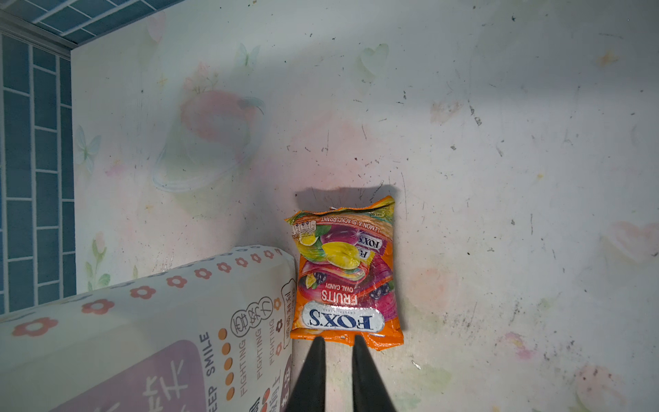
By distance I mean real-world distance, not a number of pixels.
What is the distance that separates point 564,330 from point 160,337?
33.8cm

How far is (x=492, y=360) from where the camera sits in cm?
24.0

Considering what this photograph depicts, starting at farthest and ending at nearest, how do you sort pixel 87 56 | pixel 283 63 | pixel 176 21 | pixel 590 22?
pixel 87 56 > pixel 176 21 > pixel 283 63 > pixel 590 22

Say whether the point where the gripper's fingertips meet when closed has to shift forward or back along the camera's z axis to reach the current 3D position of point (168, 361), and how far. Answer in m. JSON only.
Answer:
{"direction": "forward", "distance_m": 0.057}

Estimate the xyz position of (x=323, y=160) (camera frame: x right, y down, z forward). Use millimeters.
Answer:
(-15, -68, 306)

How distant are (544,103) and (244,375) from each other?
0.36 m

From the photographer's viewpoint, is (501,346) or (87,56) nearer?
(501,346)

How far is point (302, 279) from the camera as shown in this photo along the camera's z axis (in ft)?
0.97

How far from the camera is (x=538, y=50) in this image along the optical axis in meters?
0.22

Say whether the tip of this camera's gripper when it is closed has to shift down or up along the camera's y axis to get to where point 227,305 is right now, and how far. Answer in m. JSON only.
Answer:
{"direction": "down", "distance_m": 0.023}

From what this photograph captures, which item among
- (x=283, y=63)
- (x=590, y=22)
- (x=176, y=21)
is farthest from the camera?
(x=176, y=21)

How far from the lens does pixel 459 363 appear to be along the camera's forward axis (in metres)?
0.25

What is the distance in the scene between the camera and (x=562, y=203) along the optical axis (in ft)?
0.71

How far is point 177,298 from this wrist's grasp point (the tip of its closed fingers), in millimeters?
138

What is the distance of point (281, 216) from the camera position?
0.33 metres

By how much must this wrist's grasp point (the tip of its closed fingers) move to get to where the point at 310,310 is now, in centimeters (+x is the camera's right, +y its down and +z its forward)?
(-2.9, 5.5, 18.2)

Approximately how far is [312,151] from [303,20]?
166 millimetres

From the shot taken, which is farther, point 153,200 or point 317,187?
point 153,200

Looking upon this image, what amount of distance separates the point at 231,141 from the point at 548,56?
0.39 metres

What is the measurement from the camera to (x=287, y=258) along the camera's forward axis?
0.32m

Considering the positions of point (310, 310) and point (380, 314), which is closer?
point (380, 314)

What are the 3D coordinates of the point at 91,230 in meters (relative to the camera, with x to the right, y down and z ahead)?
(-0.557, 0.030, 0.528)

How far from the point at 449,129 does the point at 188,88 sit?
0.42m

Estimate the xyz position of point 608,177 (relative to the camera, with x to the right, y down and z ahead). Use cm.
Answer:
(24.1, -3.3, 20.4)

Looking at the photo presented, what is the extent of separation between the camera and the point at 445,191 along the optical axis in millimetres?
253

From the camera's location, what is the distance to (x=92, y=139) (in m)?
0.52

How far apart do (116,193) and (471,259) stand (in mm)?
657
